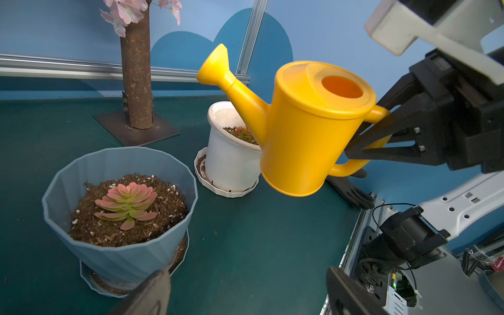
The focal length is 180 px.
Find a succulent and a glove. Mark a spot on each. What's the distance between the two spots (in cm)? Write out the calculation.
Succulent: at (126, 200), depth ≈ 20.3 cm
Glove: at (356, 197), depth ≈ 53.6 cm
Difference in the image plane ≈ 46.8 cm
Depth difference = 53.6 - 20.3 = 33.3 cm
Total distance = sqrt(difference in the image plane^2 + depth difference^2) = sqrt(46.8^2 + 33.3^2) = 57.4 cm
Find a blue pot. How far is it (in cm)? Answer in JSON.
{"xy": [128, 263], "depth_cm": 16.9}
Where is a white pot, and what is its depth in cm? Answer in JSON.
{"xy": [231, 161], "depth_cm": 33.8}
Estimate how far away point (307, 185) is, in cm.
19.4
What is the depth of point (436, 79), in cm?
14.0
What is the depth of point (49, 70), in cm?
37.9
